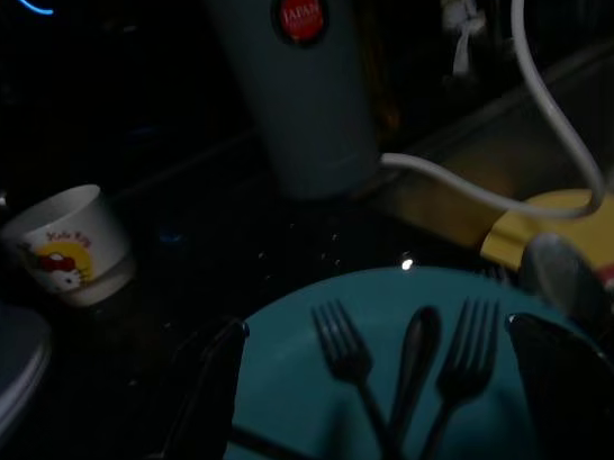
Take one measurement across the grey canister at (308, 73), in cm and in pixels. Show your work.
Actual size ≈ 10.7 cm
Opposite edges: (242, 88), (362, 62)
Apparent size = sqrt((362 - 242)^2 + (88 - 62)^2) = 123 px
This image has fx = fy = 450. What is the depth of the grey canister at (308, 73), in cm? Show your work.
Distance = focal length * actual size / apparent size = 450 * 10.7 / 123 = 39.1 cm
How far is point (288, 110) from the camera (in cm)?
38.9
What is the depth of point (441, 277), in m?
0.26
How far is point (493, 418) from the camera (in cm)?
20.6
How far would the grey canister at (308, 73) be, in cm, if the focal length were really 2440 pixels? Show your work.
Distance = focal length * actual size / apparent size = 2440 * 10.7 / 123 = 212.3 cm
